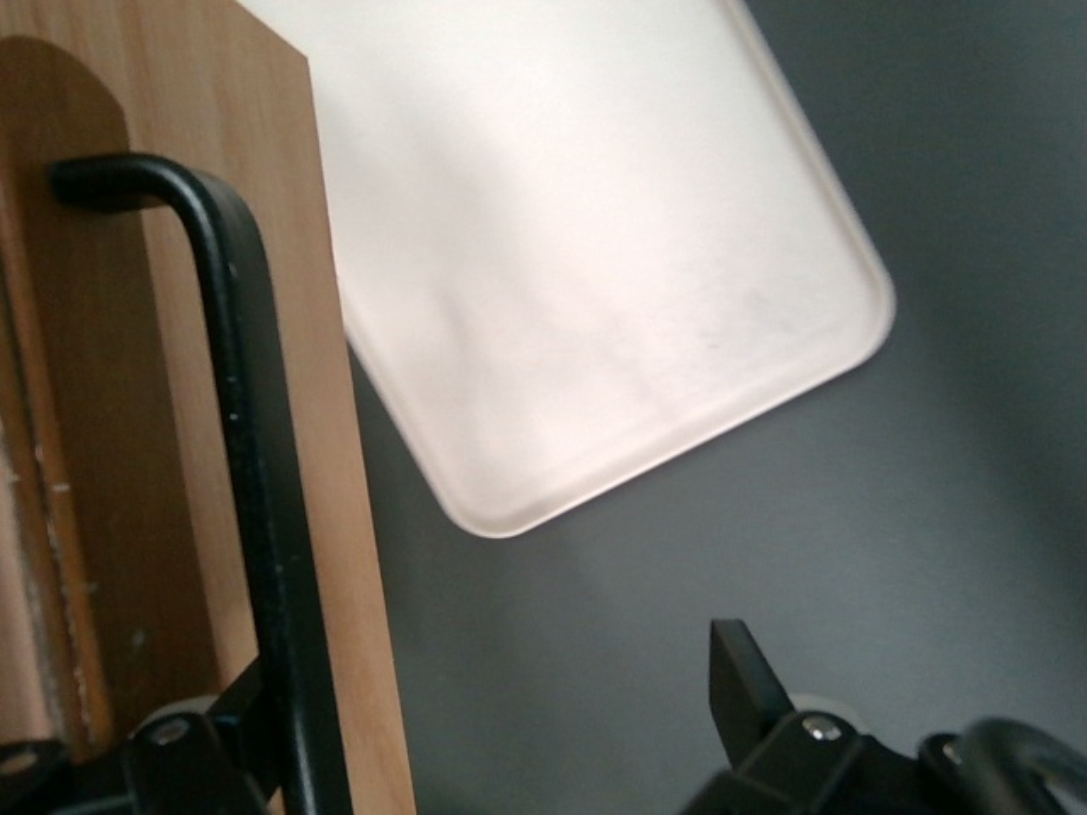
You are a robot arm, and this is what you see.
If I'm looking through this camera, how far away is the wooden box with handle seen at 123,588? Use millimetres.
roughly 116 millimeters
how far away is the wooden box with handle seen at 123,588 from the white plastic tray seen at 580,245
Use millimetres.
roughly 296 millimeters
